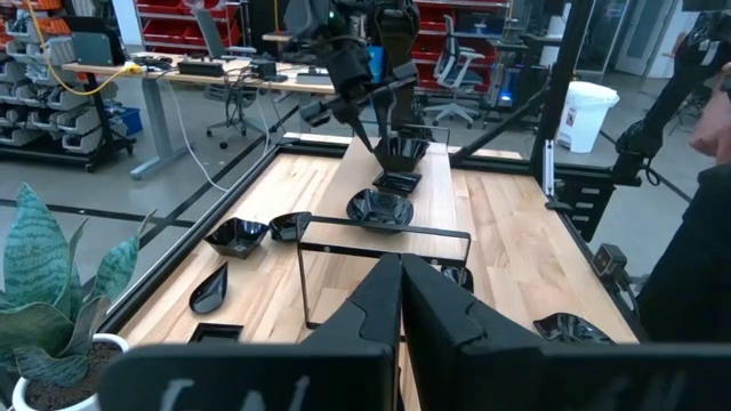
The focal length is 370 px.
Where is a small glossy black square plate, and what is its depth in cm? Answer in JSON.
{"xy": [394, 182], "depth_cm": 56.2}
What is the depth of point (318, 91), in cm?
213.2
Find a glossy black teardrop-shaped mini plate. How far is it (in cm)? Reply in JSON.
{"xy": [209, 292], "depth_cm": 54.8}
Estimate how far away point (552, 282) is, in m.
0.631
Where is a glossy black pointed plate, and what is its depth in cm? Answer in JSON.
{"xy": [237, 235], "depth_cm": 65.8}
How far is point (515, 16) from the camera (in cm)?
364.9
